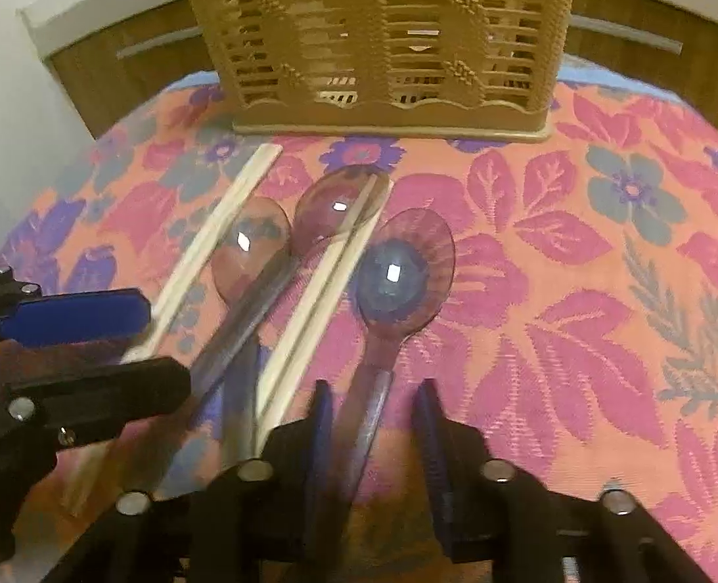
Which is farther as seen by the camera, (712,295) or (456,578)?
(712,295)

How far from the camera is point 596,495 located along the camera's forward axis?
0.100m

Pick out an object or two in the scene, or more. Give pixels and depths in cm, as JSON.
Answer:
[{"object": "tan slotted utensil holder", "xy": [379, 2], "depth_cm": 14.0}, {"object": "floral tablecloth", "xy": [642, 331], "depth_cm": 12.7}]

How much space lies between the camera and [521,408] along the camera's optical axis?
12.1cm

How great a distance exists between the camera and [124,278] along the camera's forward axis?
0.174 m

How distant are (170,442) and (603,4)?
435 mm

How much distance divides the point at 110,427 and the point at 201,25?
189 millimetres

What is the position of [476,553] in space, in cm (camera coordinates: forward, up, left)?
(6.4, -5.1, -2.2)

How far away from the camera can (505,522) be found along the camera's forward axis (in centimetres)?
6.3

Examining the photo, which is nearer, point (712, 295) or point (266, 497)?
point (266, 497)

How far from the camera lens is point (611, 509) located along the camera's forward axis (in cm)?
6.0

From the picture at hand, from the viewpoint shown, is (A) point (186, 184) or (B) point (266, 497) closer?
(B) point (266, 497)

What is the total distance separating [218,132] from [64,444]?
0.674ft

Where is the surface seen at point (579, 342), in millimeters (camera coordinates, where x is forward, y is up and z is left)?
(129, -18, -79)

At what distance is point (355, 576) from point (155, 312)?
0.128 metres

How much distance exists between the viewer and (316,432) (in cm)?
9.7

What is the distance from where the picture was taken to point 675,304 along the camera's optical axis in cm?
13.0

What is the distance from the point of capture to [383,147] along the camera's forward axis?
197 mm
